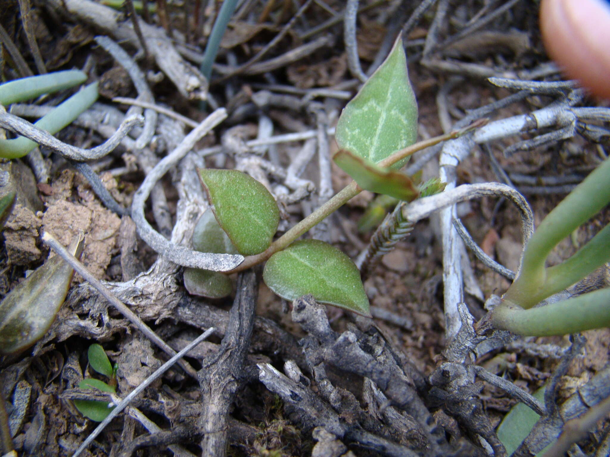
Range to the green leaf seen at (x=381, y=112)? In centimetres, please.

It's 6.8 cm away.

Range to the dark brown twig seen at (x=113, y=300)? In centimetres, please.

6.4 cm, roughly.

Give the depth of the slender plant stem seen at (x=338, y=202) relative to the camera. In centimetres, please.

The depth is 6.5 cm.

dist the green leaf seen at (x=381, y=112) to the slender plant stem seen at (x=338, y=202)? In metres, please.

Just about 0.016 m.

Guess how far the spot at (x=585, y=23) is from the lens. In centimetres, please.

It's about 6.2 cm away.

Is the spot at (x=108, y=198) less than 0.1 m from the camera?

Yes.

